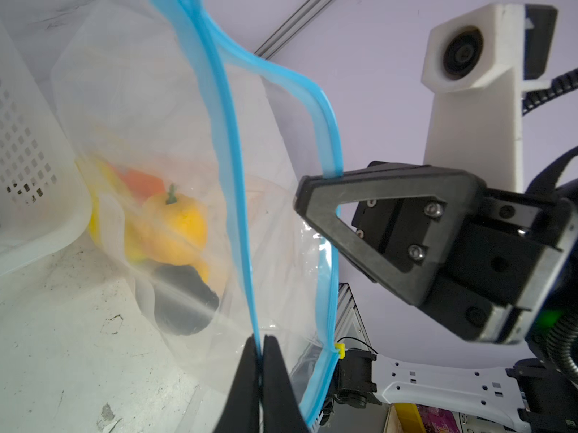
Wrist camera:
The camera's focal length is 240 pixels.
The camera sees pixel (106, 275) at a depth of 27.9 cm.
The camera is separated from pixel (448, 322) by 12.5 cm.
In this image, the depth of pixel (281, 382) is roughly 7.1 cm.
